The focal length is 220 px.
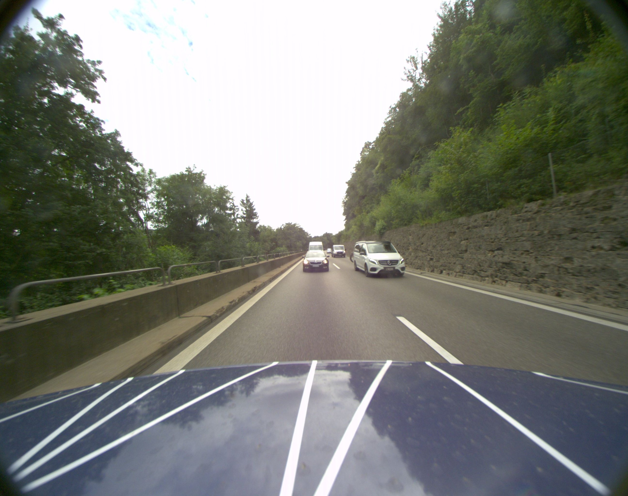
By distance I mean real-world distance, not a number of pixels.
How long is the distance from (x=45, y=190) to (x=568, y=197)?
1651cm

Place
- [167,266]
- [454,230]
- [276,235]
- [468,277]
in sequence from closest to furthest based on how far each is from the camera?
[468,277] → [454,230] → [167,266] → [276,235]

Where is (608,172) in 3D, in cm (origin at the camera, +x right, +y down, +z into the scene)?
(810, -216, 609)

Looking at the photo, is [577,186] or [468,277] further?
[468,277]

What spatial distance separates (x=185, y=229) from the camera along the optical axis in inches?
971

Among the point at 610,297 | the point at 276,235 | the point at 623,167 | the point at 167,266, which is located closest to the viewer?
the point at 610,297

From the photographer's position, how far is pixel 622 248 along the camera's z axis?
15.6 ft

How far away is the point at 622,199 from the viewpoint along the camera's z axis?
4.98 metres

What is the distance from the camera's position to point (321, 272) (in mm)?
15404

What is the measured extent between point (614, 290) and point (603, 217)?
1748 mm

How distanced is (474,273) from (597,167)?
184 inches

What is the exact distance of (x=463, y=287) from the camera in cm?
856

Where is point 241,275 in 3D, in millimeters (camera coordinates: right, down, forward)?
(-2978, 997, 8877)

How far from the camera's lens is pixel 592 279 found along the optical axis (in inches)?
203

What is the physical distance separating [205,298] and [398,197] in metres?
18.3

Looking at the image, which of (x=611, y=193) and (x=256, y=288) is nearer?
(x=611, y=193)

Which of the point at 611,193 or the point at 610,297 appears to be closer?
the point at 610,297

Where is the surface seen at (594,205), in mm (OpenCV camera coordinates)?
(6931, -1130, 5481)

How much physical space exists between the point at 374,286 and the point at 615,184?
6.98 m

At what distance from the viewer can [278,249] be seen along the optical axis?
44.4 m

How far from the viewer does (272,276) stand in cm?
1235

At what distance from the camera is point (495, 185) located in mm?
8861

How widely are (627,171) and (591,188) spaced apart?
0.87 meters
